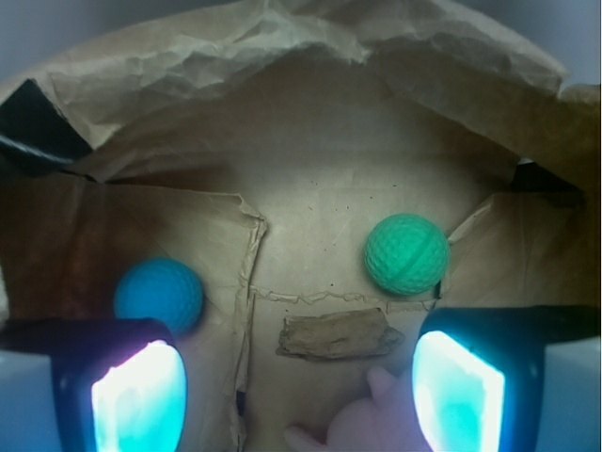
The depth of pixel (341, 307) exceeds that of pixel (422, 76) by 0.06 meters.
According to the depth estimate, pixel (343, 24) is 0.09 meters from the camera.
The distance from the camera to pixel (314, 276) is 0.17 meters.
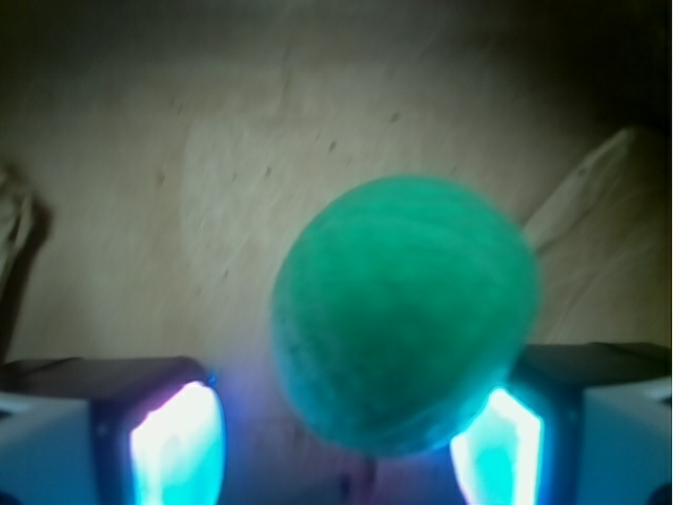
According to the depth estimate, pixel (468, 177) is 0.07 meters from the camera.
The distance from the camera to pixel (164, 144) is 0.07 meters.
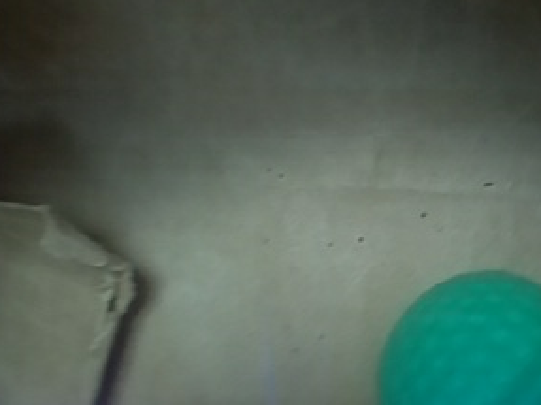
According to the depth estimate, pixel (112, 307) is 0.13 meters from the camera.
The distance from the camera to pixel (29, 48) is 0.13 meters.
